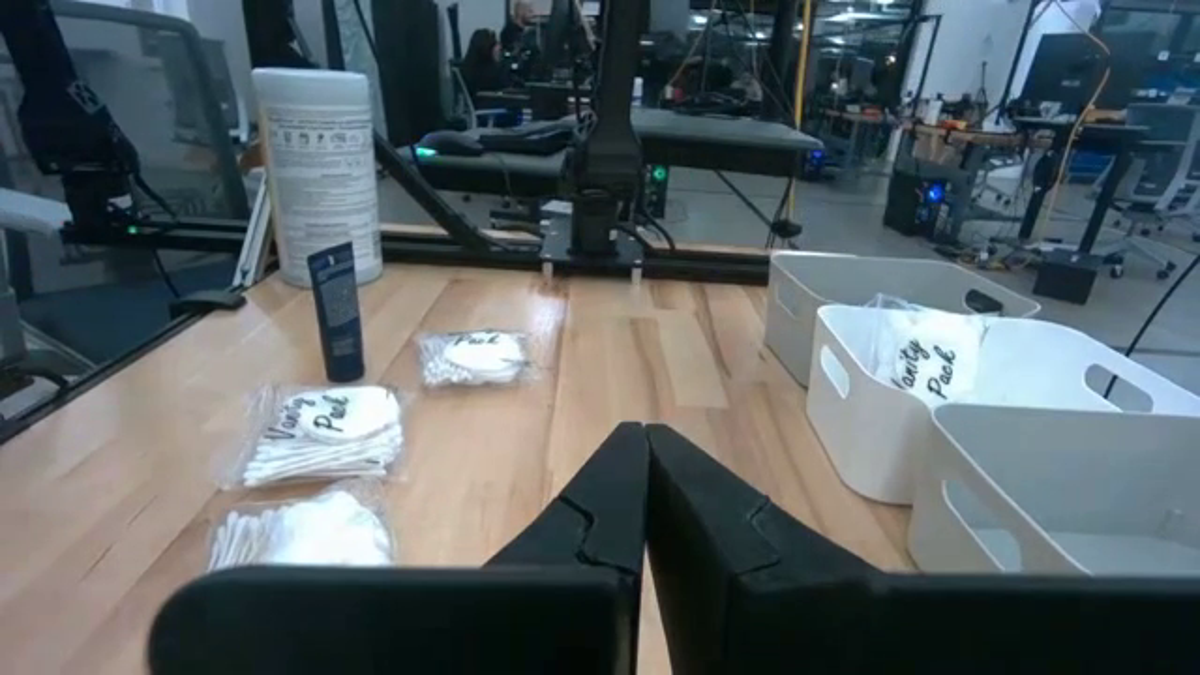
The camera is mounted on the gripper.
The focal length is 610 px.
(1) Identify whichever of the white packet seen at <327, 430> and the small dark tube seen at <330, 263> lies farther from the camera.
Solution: the small dark tube
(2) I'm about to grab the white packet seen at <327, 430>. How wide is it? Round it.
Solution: ~4 inches
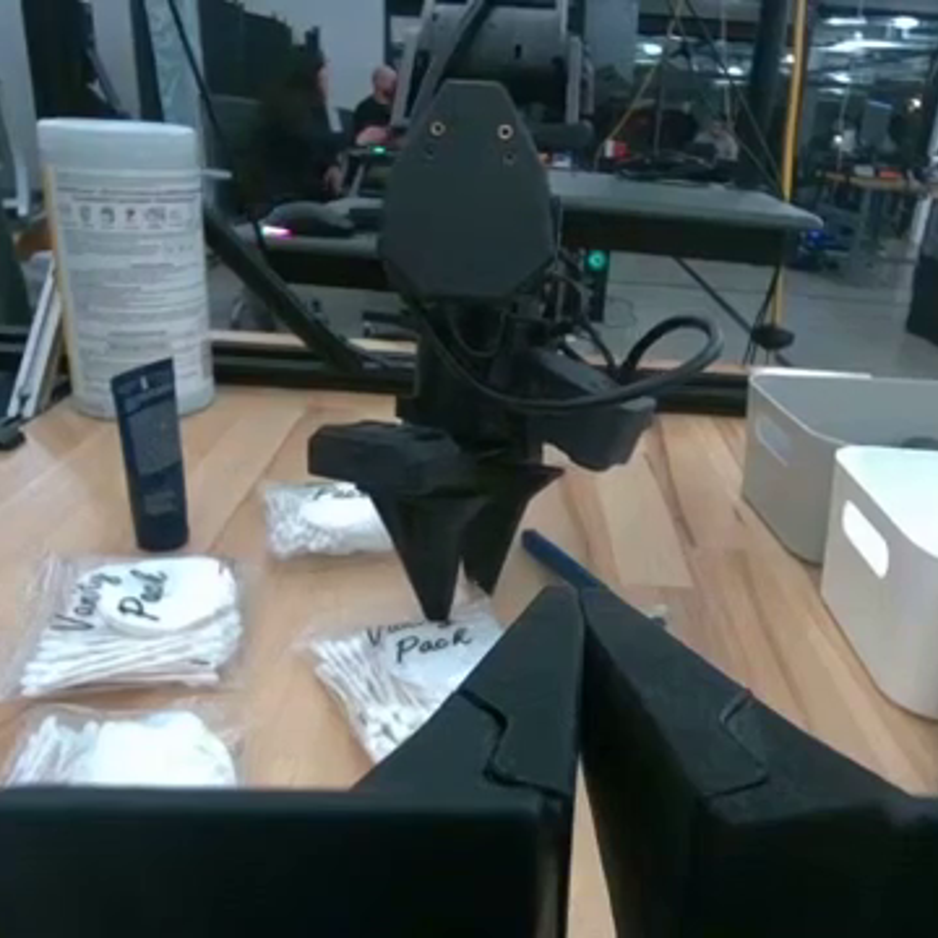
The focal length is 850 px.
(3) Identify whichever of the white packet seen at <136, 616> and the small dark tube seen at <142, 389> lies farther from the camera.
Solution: the small dark tube
